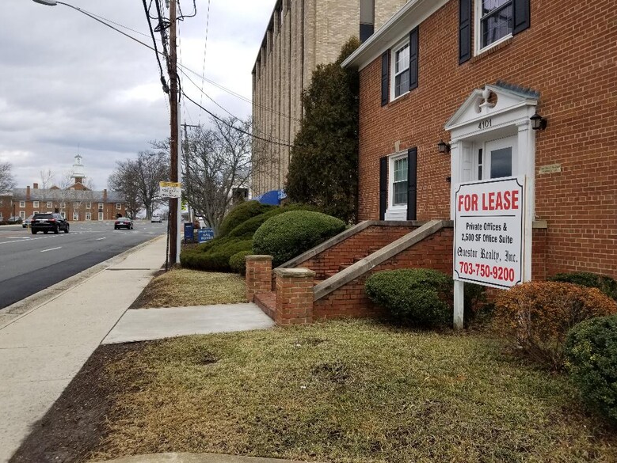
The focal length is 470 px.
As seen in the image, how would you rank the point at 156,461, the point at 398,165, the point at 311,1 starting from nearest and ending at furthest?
the point at 156,461, the point at 398,165, the point at 311,1

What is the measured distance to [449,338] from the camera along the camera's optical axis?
5498 mm

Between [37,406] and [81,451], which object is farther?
[37,406]

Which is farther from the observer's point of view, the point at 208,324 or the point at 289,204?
the point at 289,204

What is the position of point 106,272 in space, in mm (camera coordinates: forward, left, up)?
(13972, 5997, -1222)

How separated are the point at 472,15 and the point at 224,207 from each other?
1544cm

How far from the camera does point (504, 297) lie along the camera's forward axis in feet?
15.0

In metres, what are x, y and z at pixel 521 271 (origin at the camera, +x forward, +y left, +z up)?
(4.62, -2.09, -0.40)

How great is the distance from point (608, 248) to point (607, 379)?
11.2 feet

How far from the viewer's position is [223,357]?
16.3ft

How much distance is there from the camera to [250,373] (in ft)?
14.3

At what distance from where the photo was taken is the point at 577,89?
20.8ft

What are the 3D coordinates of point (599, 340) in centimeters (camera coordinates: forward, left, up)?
(325, -201, -75)

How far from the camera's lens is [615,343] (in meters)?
3.12

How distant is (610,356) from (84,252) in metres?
21.3

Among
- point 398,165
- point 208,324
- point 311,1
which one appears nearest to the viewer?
point 208,324

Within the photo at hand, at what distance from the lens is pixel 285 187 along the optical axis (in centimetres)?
1510

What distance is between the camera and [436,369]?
4.34 m

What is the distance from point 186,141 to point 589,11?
17044 mm

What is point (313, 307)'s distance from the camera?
21.0ft

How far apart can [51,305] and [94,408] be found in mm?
5558

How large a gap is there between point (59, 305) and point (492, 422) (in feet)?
26.0

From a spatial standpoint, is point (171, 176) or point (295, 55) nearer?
point (171, 176)
